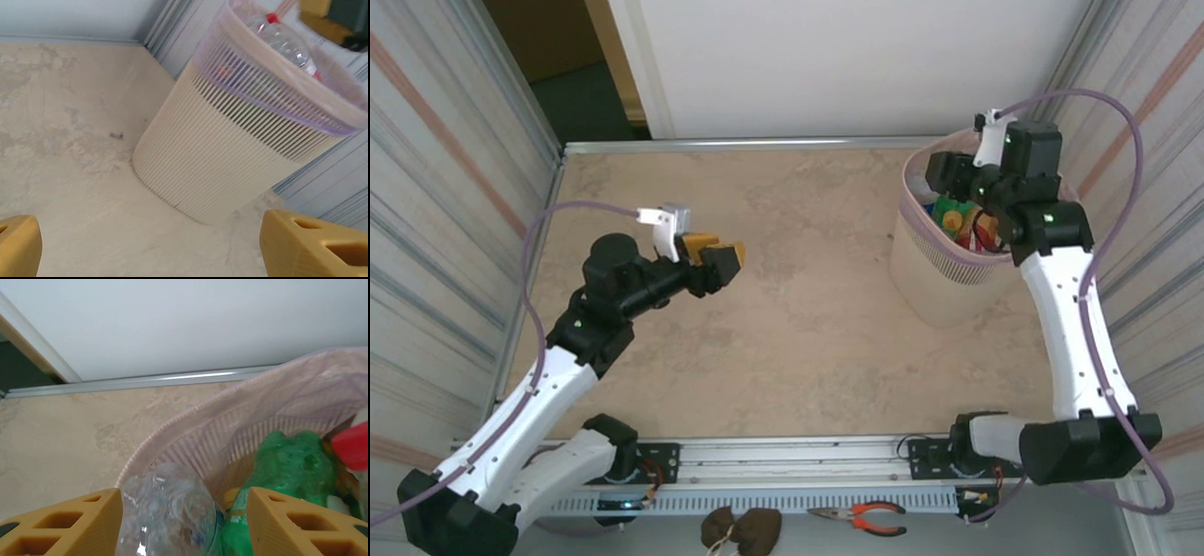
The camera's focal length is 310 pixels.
Give me the fingertip distance to the red-capped bottle near (282, 36). (Unit: m) 0.349m
